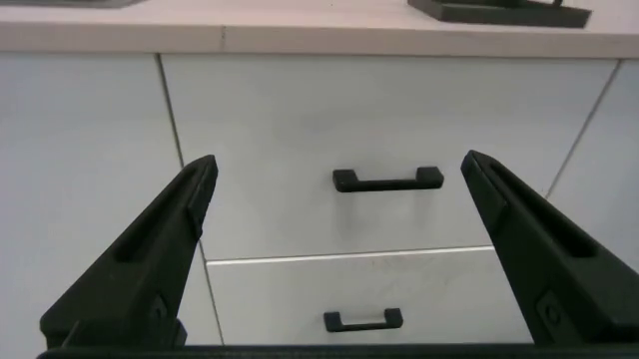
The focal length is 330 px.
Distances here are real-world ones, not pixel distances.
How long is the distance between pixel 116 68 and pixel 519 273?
0.287m

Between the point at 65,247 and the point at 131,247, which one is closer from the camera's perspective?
the point at 131,247

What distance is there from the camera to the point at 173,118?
0.918ft

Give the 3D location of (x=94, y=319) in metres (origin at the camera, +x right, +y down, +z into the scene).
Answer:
(-0.044, 0.027, 0.065)

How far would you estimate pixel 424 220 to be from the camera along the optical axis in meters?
0.376

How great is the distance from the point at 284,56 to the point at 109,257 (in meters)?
0.215

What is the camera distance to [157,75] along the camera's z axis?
0.843 ft

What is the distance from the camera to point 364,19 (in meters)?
0.276

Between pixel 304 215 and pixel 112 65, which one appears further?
pixel 304 215

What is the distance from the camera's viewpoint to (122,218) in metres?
0.326

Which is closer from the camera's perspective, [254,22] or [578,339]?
[578,339]

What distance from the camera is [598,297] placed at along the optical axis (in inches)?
2.75

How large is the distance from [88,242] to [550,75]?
0.476m

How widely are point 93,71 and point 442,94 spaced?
0.940ft

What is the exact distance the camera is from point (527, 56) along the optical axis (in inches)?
10.80

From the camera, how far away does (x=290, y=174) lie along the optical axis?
321 mm

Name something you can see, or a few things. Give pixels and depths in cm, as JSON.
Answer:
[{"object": "drawer handle", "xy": [388, 184], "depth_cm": 32.2}]

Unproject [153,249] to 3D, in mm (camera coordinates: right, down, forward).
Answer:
(-42, 17, 84)
